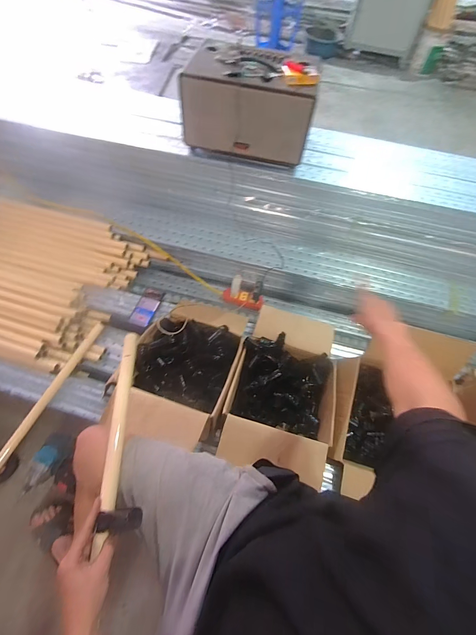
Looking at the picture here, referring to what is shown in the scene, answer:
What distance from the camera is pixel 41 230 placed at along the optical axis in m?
1.317

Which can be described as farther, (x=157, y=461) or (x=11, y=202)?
(x=11, y=202)

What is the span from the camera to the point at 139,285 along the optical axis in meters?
1.242

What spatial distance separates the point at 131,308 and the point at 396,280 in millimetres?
978

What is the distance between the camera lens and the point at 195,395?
931mm

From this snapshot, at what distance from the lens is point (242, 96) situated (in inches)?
32.81

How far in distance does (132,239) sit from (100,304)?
0.279 m

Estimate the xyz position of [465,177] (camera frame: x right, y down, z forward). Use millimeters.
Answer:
(798, -490, 1047)

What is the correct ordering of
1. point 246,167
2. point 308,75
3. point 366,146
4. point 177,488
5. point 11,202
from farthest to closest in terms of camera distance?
point 11,202 > point 366,146 > point 246,167 > point 308,75 > point 177,488

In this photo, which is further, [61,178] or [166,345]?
[61,178]

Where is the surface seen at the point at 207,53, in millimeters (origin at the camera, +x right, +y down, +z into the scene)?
(-93, -793, 900)

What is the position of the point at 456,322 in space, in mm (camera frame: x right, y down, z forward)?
(790, 20, 1084)

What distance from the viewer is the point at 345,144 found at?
1146 mm

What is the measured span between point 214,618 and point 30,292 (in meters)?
1.368

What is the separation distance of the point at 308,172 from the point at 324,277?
362mm

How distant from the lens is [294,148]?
3.073ft

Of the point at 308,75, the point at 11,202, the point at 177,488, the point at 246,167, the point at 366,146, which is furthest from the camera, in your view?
the point at 11,202

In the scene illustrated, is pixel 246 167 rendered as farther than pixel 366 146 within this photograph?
No

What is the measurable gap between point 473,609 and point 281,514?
0.271m

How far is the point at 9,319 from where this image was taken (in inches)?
50.38

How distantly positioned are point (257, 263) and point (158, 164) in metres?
0.554

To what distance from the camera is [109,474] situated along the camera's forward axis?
0.545m

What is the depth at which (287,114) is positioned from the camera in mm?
861
